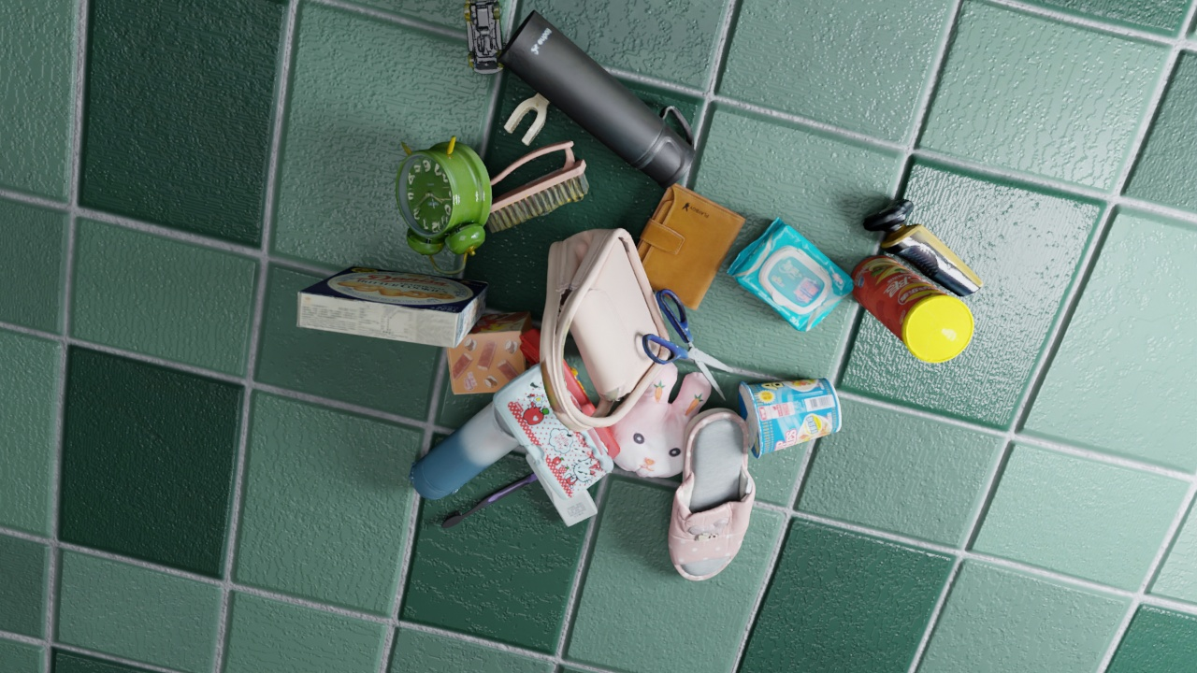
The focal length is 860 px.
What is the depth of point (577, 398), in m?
0.987
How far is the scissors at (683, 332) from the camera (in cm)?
105.6
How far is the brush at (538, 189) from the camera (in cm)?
103.0
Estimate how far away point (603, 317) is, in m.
0.935
